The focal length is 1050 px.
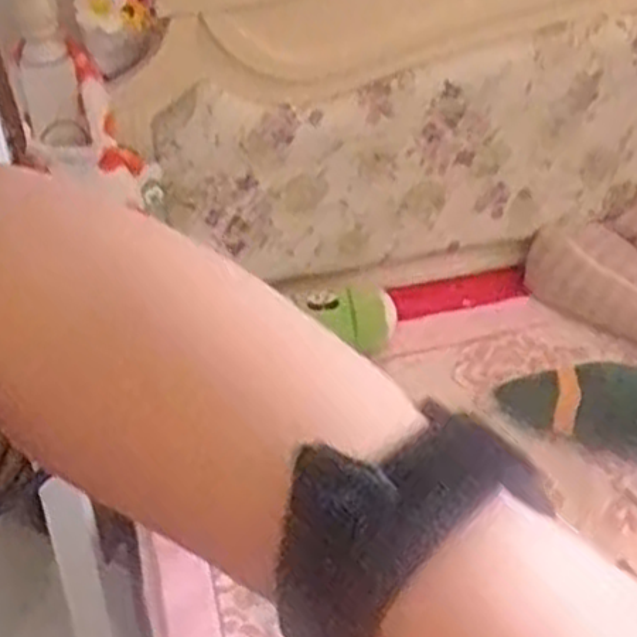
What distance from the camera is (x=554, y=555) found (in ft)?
0.628

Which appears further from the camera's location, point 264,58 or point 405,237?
point 405,237

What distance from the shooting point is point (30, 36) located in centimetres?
113.8

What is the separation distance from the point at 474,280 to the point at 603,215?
19.2 centimetres

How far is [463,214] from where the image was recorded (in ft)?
4.666

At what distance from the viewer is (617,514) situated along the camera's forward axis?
1.244 metres

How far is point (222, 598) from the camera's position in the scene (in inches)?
44.65

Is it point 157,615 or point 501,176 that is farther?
point 501,176

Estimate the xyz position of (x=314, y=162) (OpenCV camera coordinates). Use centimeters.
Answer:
(-0.5, -19.4, 131.8)

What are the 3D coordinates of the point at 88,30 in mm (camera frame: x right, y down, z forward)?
(-249, -311, 1138)

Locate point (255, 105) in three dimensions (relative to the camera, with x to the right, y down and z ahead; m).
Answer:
(-0.076, -0.253, 1.262)

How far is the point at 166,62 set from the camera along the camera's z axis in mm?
1197

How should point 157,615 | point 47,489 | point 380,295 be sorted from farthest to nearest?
1. point 380,295
2. point 47,489
3. point 157,615

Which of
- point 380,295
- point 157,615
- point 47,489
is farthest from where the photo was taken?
point 380,295

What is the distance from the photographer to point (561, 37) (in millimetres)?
1292

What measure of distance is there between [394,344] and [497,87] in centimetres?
34.5

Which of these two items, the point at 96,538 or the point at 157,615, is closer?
the point at 157,615

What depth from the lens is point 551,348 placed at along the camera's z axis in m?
1.412

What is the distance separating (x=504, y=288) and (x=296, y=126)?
40.1 centimetres

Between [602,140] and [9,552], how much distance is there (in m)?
0.960

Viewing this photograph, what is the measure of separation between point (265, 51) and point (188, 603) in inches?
25.01

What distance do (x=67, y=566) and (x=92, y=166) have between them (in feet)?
1.792

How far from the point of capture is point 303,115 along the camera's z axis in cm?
128.6
